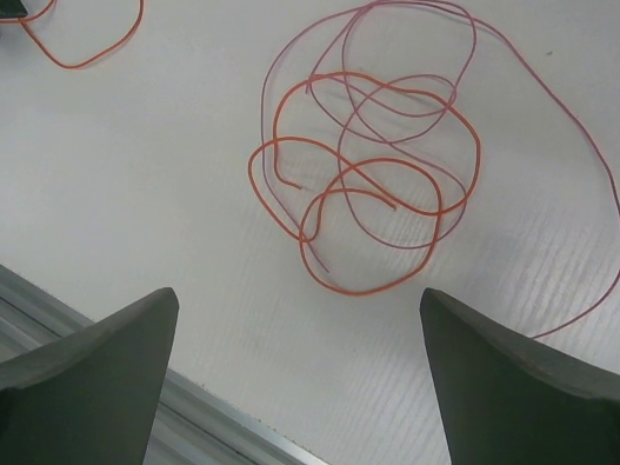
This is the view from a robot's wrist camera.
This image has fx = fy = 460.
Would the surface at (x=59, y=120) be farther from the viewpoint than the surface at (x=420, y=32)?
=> yes
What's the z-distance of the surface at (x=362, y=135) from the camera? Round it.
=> around 27 centimeters
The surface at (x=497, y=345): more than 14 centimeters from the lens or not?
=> no
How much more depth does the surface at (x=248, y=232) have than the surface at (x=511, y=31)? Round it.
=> around 4 centimeters
